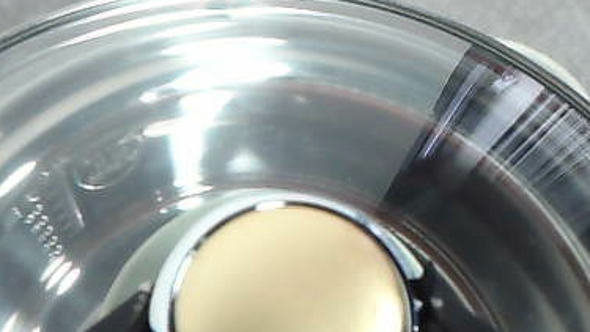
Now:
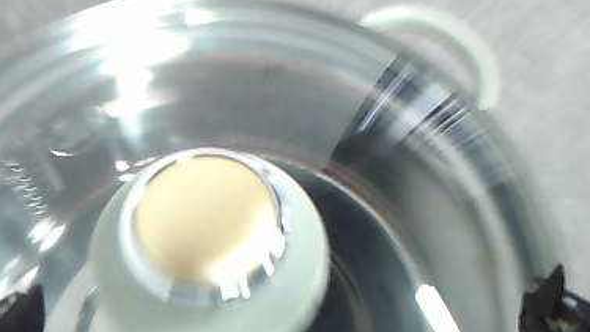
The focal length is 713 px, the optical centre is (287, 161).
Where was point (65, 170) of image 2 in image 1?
[90, 205]
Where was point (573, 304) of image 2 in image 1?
on the gripper
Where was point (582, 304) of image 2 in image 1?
on the gripper
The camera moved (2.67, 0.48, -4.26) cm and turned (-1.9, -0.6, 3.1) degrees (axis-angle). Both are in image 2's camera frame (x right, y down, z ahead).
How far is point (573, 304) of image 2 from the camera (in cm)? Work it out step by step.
Match in image 1: it moves with the camera, so can't triangulate
Estimated depth ≈ 11.7 cm
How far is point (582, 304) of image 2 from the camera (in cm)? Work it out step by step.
Match in image 1: it moves with the camera, so can't triangulate
Estimated depth ≈ 11.8 cm
